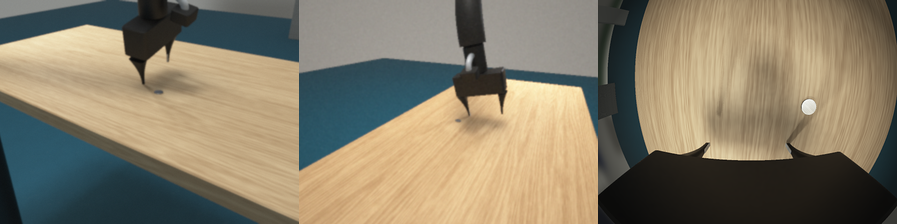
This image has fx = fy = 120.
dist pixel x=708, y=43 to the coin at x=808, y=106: 14 centimetres
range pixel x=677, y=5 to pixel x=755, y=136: 25 centimetres
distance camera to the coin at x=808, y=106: 12 centimetres
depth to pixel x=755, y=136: 14 centimetres
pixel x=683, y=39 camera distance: 13 centimetres
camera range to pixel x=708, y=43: 13 centimetres
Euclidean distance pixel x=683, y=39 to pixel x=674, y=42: 2 centimetres
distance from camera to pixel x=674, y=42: 14 centimetres
